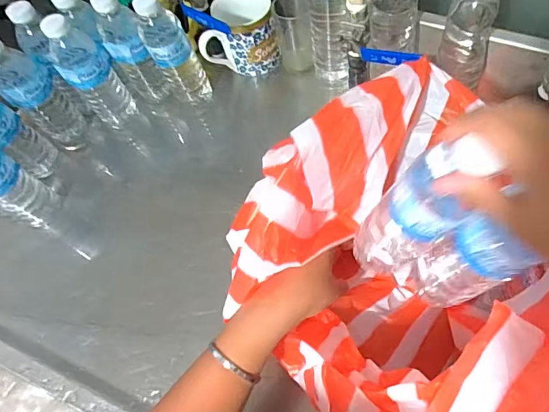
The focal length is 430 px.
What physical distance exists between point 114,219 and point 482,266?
523mm

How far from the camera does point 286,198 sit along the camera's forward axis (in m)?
0.347

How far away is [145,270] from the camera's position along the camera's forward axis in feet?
2.001

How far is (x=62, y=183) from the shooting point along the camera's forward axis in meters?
0.690

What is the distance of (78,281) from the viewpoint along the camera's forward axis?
62.2 cm

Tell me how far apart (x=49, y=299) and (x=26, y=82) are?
29.9cm

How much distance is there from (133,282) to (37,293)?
128 millimetres

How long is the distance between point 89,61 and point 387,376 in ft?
1.849

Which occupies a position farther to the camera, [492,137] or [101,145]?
[101,145]

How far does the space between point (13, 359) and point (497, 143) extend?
0.585 m

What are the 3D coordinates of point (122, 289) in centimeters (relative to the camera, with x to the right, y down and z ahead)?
(-19.9, 11.2, 60.5)

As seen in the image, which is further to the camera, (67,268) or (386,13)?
(67,268)

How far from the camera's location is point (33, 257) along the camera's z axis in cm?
64.8

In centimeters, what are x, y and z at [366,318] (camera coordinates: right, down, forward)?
(9.8, 11.9, 44.4)

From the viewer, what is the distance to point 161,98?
2.409ft

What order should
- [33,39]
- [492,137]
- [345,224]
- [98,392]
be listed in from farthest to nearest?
[33,39] → [98,392] → [345,224] → [492,137]

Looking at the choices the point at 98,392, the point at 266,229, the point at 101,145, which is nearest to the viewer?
the point at 266,229

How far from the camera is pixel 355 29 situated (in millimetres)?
525

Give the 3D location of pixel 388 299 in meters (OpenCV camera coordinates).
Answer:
(0.129, 0.104, 0.468)

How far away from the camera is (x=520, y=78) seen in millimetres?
547

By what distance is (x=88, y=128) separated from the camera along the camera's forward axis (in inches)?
28.45

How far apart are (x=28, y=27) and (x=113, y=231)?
288mm

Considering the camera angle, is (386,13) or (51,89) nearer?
(386,13)
